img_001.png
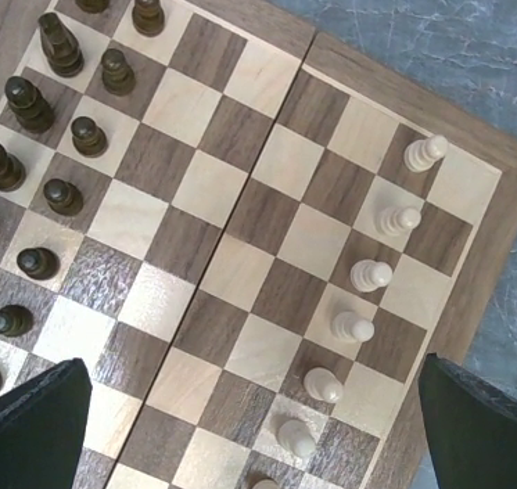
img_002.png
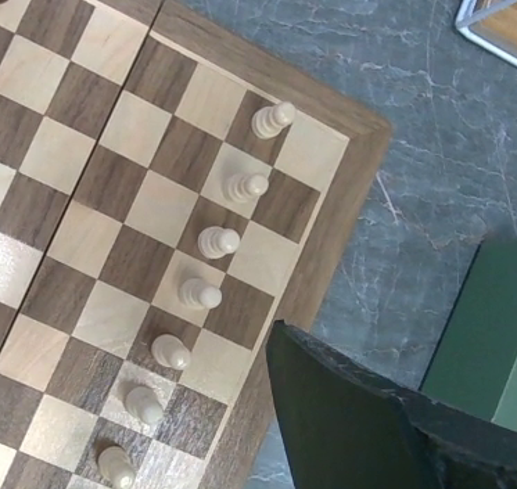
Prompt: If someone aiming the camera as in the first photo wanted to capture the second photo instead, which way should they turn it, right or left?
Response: Right

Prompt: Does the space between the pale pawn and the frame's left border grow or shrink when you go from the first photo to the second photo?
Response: Shrink

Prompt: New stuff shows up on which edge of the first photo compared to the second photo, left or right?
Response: Left

